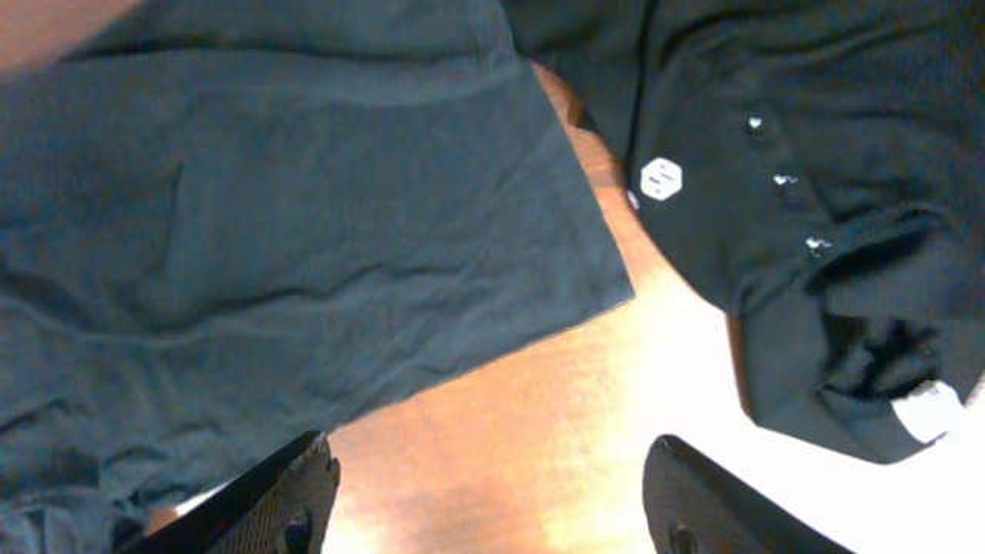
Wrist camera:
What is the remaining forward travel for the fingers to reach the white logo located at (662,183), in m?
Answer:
Approx. 0.230 metres
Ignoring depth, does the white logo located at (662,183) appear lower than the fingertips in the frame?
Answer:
No
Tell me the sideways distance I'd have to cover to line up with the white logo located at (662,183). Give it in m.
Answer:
0.105 metres to the right
